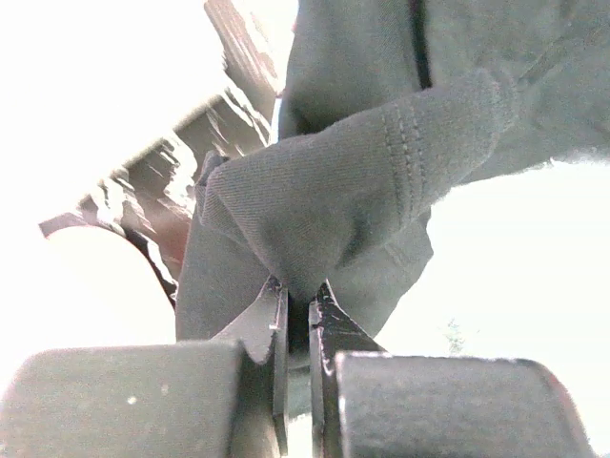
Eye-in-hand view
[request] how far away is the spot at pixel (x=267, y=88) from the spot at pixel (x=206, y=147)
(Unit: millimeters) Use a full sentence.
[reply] The spot at pixel (x=206, y=147) and the spot at pixel (x=267, y=88) sit about 95 millimeters from each other.
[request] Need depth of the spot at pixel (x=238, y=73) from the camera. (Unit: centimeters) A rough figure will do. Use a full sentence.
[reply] The spot at pixel (x=238, y=73) lies at roughly 40 centimeters from the camera.
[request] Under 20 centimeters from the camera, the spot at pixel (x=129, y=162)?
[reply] no
